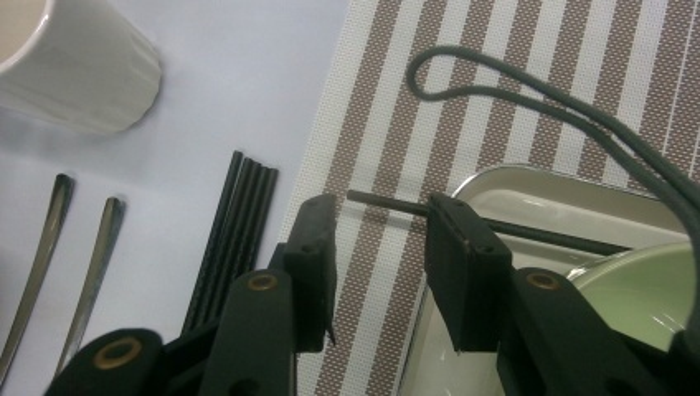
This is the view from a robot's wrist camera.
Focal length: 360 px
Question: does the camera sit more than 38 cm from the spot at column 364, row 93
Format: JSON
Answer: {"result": false}

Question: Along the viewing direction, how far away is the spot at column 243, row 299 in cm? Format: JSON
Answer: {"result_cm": 6.4}

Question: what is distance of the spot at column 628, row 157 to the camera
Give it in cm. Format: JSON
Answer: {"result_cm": 16.2}

